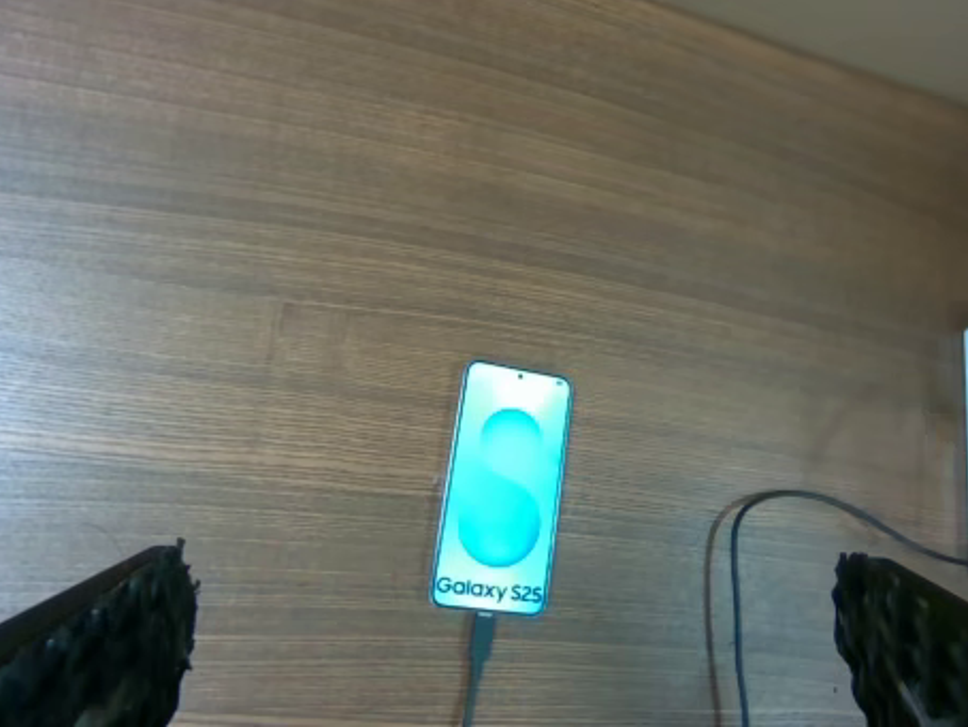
1. Should the end effector go left or right so it's aligned with the port @ (489, 615)?
left
2. How far should I advance the hand so its fingertips are level with the port @ (489, 615)? Use cm.
22.5
